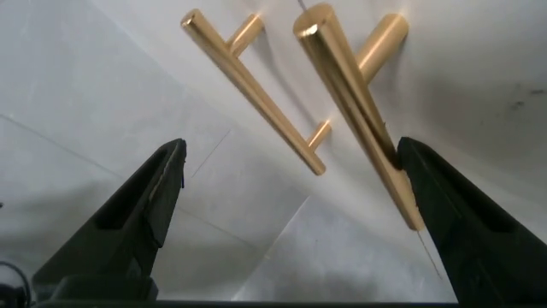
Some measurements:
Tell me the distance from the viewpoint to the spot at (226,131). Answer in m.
Approx. 0.642 m.
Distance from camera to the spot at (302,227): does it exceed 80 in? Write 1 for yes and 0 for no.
0
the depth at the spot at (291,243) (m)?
Approx. 0.868 m.
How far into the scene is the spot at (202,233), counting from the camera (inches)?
Approx. 28.3 in.
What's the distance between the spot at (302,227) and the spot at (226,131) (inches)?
Approx. 16.1 in.
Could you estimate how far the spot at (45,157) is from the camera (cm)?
Approx. 46.2 cm.
